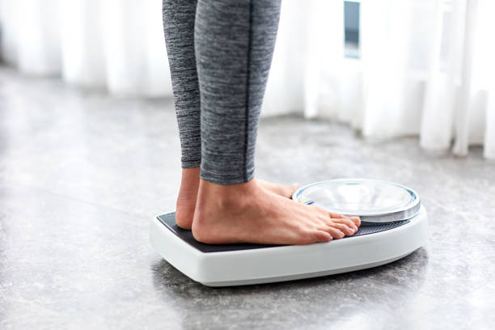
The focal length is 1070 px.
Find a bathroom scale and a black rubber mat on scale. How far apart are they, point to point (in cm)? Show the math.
Bathroom scale: pixel (305, 261), depth ≈ 147.2 cm
Black rubber mat on scale: pixel (224, 248), depth ≈ 146.2 cm
Difference across the image ≈ 11.3 cm
Depth difference = 147.2 - 146.2 = 1.0 cm
Straight-line distance = √(difference across the image² + depth difference²) = √(11.3² + 1.0²) = 11.3 cm
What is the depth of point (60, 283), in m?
1.497
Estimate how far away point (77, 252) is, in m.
1.598
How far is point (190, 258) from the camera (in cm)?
146.5
